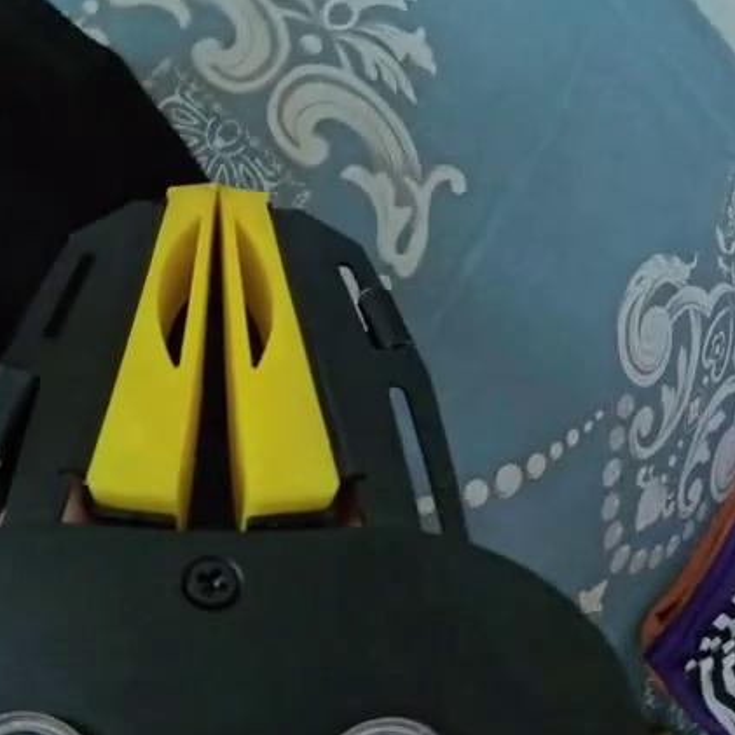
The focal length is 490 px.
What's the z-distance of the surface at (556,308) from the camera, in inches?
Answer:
17.6 inches.
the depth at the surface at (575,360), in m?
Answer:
0.460 meters.
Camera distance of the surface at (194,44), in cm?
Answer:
31.1 centimeters.
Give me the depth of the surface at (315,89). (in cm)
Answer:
35.1 centimeters.
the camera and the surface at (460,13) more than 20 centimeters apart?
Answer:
Yes.
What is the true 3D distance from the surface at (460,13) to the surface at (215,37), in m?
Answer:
0.244 meters.
